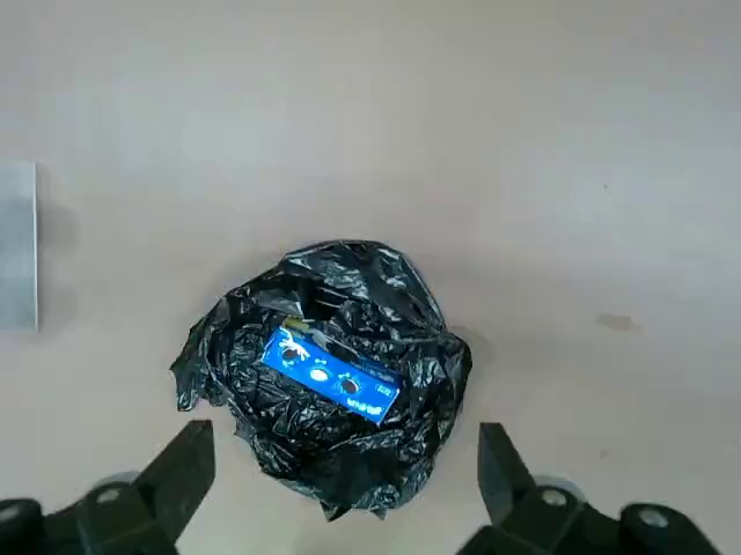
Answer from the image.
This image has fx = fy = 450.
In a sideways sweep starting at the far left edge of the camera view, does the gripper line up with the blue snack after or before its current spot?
before
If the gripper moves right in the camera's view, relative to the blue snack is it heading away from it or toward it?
away from it
